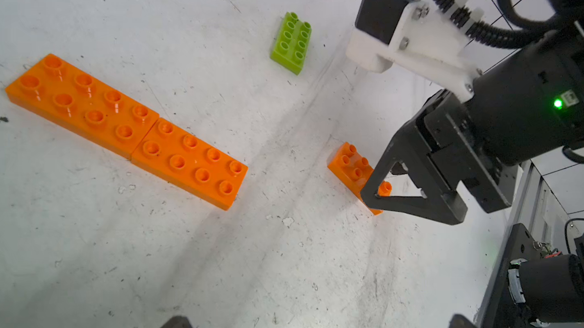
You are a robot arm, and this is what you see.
In this frame rotated by 180 degrees, is the orange brick @ [56, 91] to the left or right of the lime-green studded plastic brick @ [289, 53]?
Options: right | left
Answer: right
Using a heat-style depth colormap where near is light and far is dark, would the lime-green studded plastic brick @ [289, 53] or the orange brick @ [56, 91] be the lighter patch? Answer the lime-green studded plastic brick @ [289, 53] or the orange brick @ [56, 91].
Options: the lime-green studded plastic brick | the orange brick
Answer: the orange brick
Suppose you skip the lime-green studded plastic brick @ [289, 53] except when it is nearer the camera than the orange brick @ [56, 91]. Do you skip the lime-green studded plastic brick @ [289, 53]?
Options: yes | no
Answer: yes
If a vertical line swept across the image from right to left, which would it hit last: the orange brick @ [56, 91] or the lime-green studded plastic brick @ [289, 53]?
Options: the lime-green studded plastic brick | the orange brick
Answer: the orange brick
